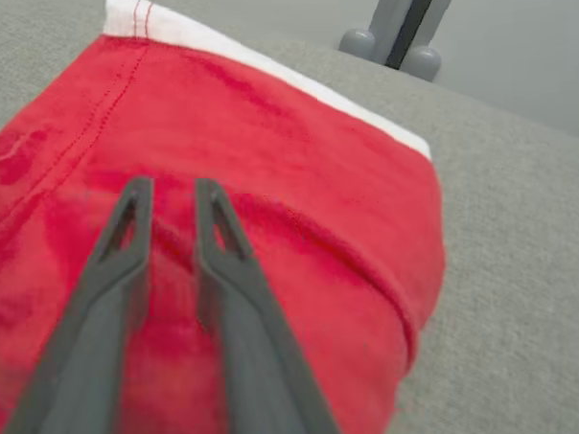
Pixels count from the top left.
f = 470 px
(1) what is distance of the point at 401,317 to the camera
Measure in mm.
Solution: 120
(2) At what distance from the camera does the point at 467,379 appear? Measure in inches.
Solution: 6.8
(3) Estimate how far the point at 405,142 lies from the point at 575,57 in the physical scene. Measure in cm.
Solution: 47.9
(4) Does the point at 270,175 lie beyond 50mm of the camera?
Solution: yes
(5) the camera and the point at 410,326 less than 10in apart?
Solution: yes
